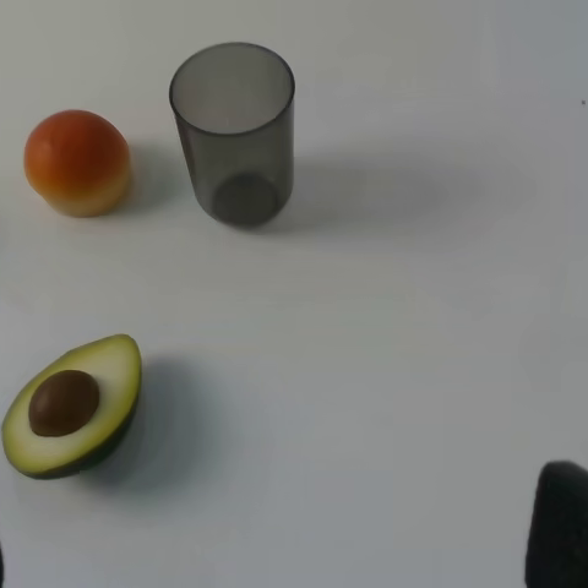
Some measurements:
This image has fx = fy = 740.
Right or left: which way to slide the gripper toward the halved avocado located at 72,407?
Left.
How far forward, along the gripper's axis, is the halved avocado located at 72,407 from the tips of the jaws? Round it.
Around 23 centimeters.
